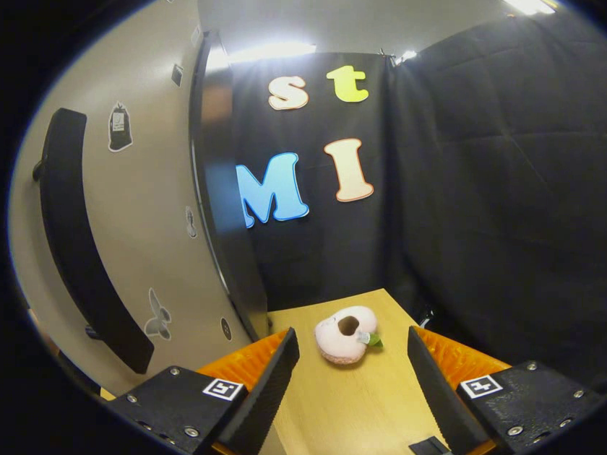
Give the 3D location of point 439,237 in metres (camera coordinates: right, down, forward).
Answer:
(0.511, 0.046, 0.757)

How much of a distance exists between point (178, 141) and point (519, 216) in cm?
83.6

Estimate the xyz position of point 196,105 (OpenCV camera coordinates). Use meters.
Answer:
(-0.204, -0.238, 0.320)

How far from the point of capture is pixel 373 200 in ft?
2.970

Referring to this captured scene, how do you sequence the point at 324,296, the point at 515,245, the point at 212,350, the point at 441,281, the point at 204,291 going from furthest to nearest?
the point at 324,296
the point at 441,281
the point at 515,245
the point at 204,291
the point at 212,350

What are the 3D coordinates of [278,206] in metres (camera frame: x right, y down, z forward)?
(-0.098, -0.089, 0.880)

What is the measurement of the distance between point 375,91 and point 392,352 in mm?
1229

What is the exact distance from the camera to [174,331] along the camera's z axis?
0.574 feet

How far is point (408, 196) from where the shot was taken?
0.870 meters

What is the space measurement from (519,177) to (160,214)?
82.0cm

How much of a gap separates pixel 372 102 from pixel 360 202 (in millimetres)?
574

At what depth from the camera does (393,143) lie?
90.9cm

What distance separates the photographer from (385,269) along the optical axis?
94.4 cm

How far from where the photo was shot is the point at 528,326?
0.394 metres

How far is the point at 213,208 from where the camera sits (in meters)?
0.385

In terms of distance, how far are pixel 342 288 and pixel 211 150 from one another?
77.4 cm

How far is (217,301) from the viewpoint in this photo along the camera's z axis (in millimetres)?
340

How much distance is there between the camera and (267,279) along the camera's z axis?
88.9 centimetres

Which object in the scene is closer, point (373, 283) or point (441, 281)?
point (441, 281)

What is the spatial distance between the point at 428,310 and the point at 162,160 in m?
1.201

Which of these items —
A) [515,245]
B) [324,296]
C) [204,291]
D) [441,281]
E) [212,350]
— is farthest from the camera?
[324,296]

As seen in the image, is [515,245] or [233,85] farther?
[233,85]

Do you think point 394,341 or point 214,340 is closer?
point 214,340
